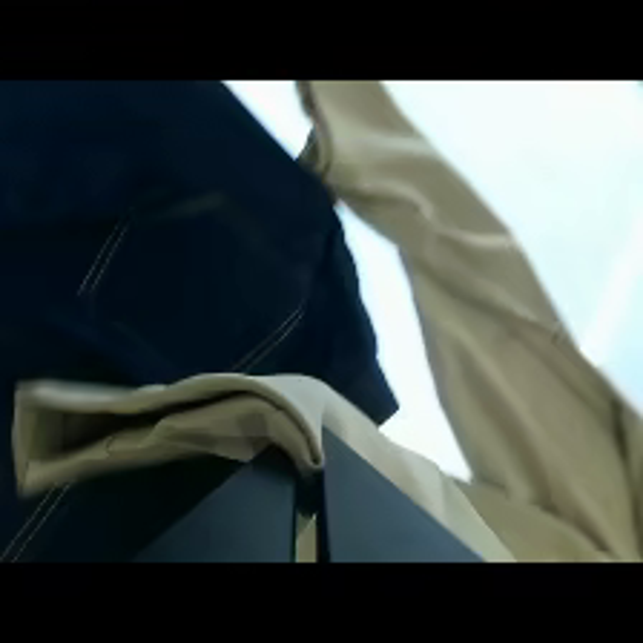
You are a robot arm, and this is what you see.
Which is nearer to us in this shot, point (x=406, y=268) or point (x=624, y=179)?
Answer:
Point (x=406, y=268)
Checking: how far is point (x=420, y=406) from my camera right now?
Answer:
52.1 cm
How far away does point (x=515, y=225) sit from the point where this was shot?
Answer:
60.2 cm
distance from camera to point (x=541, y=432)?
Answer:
55.9 cm
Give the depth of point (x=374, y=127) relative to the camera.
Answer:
54.2 cm
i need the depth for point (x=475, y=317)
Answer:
56.3 cm
